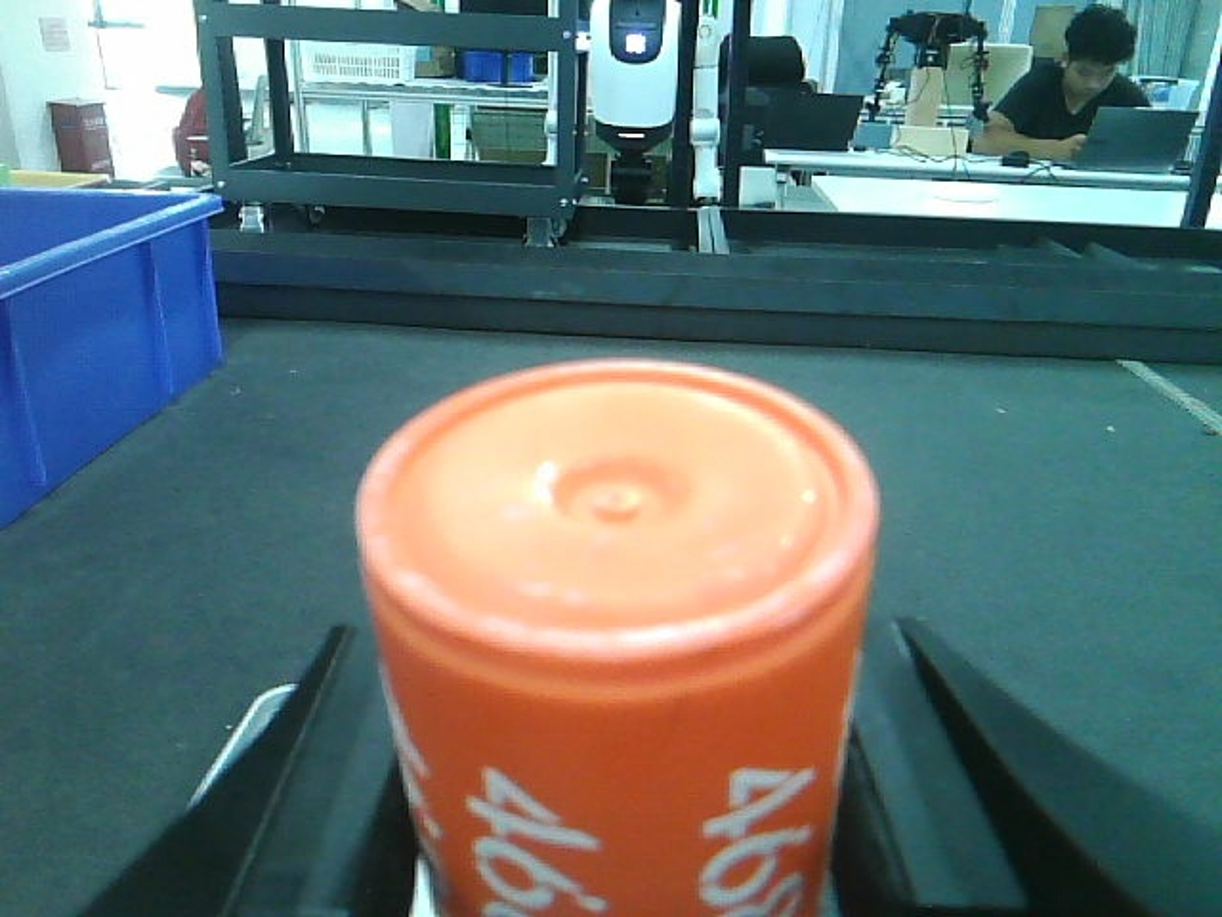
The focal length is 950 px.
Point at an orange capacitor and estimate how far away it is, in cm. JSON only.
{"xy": [615, 612], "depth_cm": 7.2}
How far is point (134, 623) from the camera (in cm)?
57.1
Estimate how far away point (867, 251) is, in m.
1.869
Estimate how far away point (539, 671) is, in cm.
7.1
